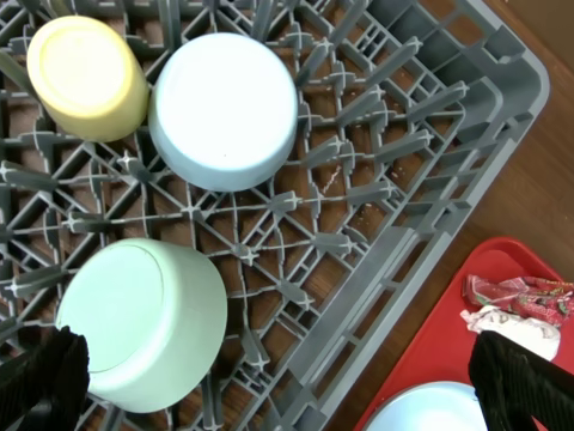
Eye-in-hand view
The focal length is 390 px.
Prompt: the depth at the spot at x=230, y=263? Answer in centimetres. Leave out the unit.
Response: 35.1

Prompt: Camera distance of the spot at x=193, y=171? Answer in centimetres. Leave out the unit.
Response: 27.9

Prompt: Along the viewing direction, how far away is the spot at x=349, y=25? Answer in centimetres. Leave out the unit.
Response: 33.6

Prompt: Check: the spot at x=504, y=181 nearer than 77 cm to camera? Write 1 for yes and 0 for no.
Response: 1

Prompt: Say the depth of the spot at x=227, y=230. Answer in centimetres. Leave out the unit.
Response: 35.0

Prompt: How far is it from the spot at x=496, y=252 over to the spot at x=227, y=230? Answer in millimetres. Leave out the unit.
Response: 287

